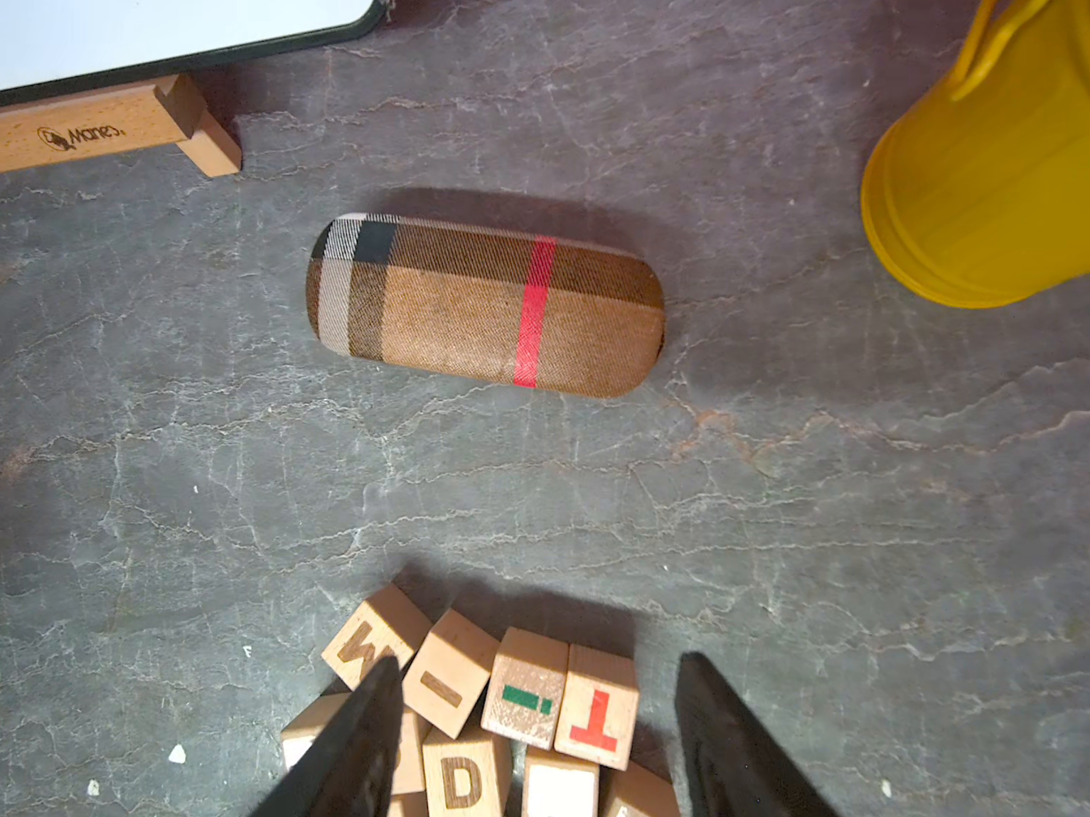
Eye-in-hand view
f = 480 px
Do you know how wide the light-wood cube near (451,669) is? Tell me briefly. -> Side to side, the width of the light-wood cube near (451,669) is about 3.0 centimetres.
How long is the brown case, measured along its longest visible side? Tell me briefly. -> A ruler laid along the brown case would read about 15.8 centimetres.
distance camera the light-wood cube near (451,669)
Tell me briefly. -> Measured from the camera, the light-wood cube near (451,669) is 19.8 centimetres away.
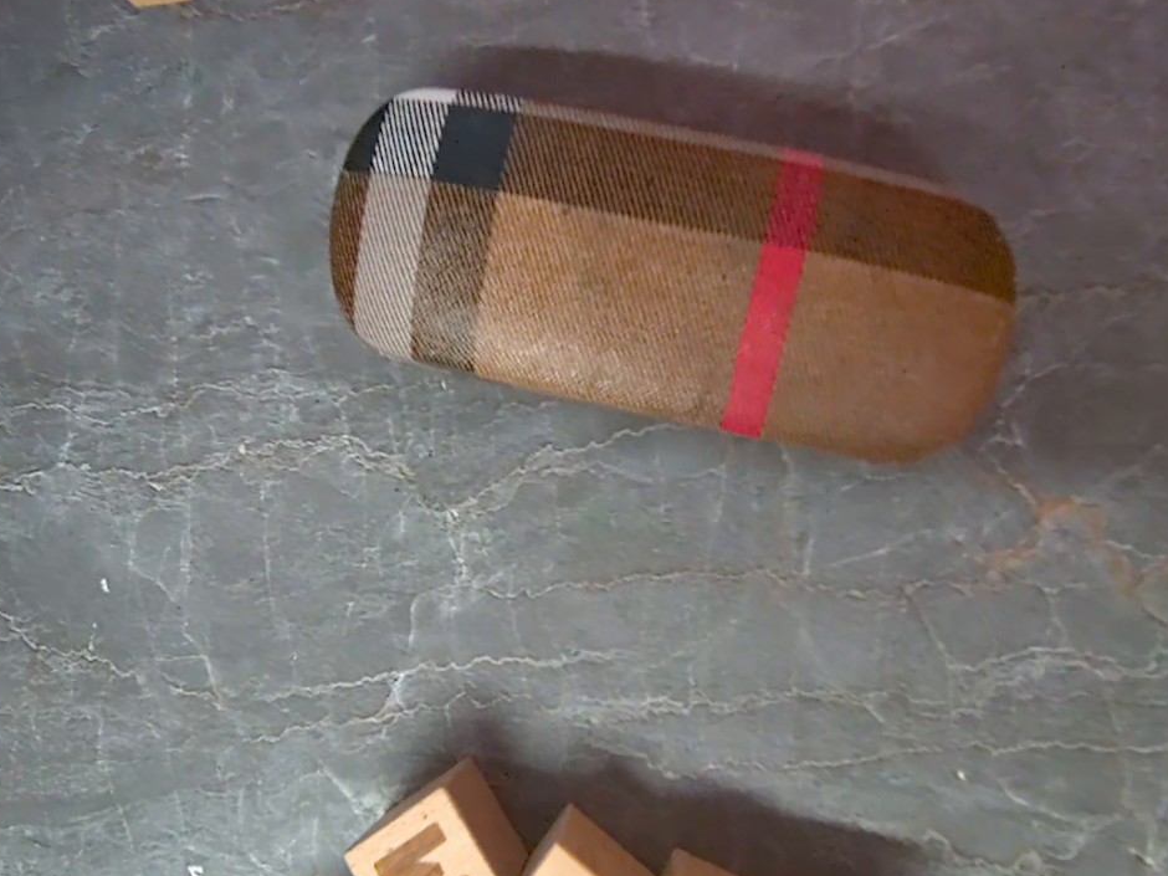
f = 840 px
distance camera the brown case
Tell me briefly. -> Measured from the camera, the brown case is 18.7 centimetres away.
